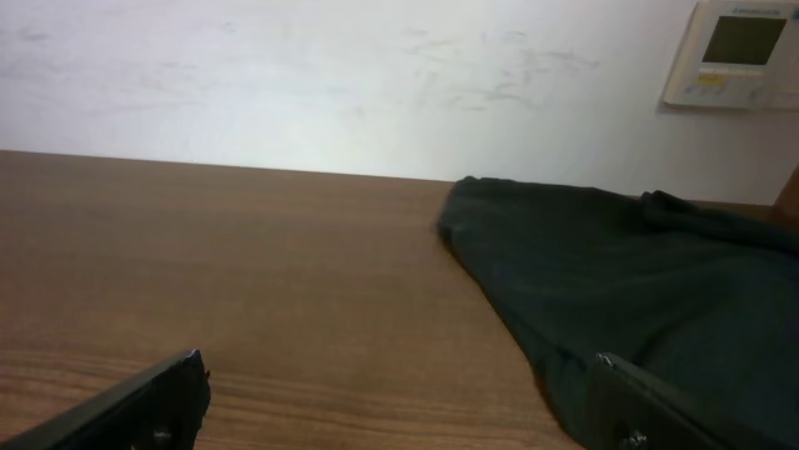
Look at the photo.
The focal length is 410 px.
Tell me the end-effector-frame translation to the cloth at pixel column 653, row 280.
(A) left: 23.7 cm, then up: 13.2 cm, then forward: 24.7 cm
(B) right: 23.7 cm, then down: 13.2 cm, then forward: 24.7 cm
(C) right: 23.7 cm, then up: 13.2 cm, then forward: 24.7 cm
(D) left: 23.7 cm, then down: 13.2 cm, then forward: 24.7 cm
B
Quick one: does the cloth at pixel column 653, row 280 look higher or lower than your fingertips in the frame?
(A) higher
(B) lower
A
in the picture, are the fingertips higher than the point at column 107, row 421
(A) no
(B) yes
B
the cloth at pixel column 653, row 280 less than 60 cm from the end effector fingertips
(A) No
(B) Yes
B
